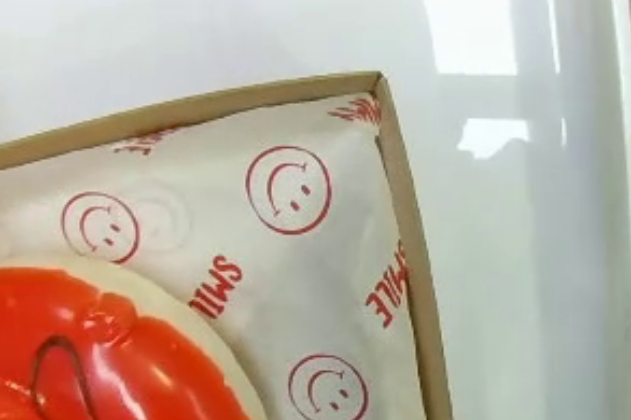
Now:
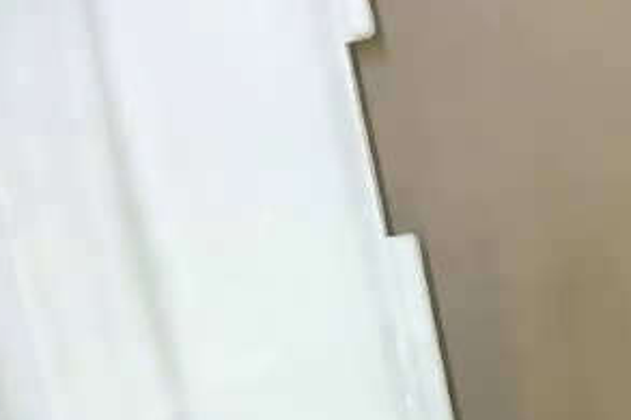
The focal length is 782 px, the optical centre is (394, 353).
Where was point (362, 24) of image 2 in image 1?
out of view
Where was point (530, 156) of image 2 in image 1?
out of view
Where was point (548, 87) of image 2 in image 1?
out of view
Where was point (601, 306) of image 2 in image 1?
out of view
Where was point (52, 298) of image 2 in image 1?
out of view
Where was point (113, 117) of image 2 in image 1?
out of view
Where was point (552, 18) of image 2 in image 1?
out of view
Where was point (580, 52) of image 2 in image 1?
out of view
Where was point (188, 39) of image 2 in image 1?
out of view
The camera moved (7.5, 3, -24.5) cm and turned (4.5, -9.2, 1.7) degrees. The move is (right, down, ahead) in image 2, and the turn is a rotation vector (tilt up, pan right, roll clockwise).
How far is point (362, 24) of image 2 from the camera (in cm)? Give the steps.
Match in image 1: out of view, so can't triangulate
Depth ≈ 35.2 cm
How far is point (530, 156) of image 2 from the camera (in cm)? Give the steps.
Match in image 1: out of view, so can't triangulate
Depth ≈ 37.8 cm
